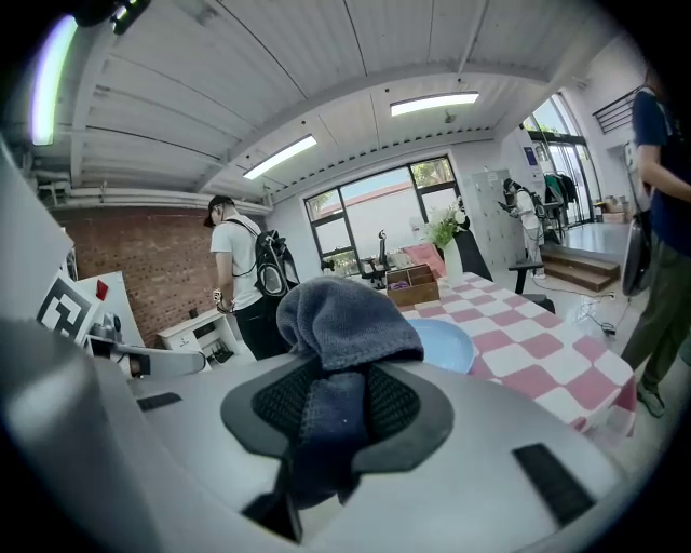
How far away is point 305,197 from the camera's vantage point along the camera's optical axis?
3651mm

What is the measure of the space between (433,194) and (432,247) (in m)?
1.577

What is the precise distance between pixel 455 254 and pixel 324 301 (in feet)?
2.331

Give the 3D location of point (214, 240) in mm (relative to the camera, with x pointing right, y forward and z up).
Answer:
(-765, 816, 191)

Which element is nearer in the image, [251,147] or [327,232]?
[251,147]

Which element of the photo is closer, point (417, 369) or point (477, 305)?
point (417, 369)

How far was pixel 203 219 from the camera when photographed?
7.763 ft

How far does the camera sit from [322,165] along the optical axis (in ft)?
10.048

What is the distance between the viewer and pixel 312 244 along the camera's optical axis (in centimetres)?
373.6

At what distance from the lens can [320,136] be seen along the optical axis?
2.111 meters

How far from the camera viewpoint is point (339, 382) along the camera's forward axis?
0.262ft

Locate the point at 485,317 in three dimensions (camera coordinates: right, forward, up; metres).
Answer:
(0.384, 0.351, -0.121)

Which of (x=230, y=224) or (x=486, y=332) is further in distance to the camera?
(x=230, y=224)

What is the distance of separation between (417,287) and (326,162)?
340.2cm

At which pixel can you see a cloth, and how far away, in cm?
(340, 319), 8.9 cm

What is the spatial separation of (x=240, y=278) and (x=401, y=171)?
3708mm

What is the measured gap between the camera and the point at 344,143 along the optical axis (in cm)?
244.3

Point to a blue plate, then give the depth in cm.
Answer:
(443, 344), 31.3 cm

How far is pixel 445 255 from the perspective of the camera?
0.638 meters
